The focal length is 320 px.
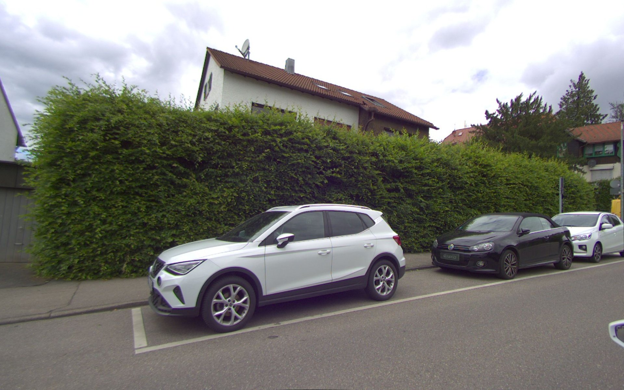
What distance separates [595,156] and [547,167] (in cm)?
3037

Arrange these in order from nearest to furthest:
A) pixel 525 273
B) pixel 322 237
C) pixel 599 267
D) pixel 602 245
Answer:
pixel 322 237 → pixel 525 273 → pixel 599 267 → pixel 602 245

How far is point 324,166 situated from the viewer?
10.2 metres

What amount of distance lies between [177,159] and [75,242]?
2.71 meters

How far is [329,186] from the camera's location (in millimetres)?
9508

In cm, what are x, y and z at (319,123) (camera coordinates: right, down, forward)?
(18, -234, 1052)

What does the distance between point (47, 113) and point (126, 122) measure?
2.25 metres

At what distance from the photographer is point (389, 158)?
1065 centimetres

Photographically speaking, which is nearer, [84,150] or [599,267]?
[84,150]

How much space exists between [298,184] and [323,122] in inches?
77.5

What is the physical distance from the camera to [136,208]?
705 centimetres

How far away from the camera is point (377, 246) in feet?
17.1

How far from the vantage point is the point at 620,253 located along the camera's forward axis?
34.5ft

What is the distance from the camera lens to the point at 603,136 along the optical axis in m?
37.4

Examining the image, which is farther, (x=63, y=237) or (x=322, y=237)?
(x=63, y=237)

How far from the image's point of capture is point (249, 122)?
8750 millimetres

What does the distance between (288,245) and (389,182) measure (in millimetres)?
6916

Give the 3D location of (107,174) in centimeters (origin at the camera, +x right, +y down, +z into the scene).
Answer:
(-447, -49, 692)

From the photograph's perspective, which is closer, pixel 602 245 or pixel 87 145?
pixel 87 145

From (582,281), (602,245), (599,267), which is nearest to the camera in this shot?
(582,281)

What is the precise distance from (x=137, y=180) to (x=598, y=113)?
62793mm

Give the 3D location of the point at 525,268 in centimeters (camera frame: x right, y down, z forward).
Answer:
(527, 170, 801)

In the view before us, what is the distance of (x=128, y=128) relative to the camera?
284 inches
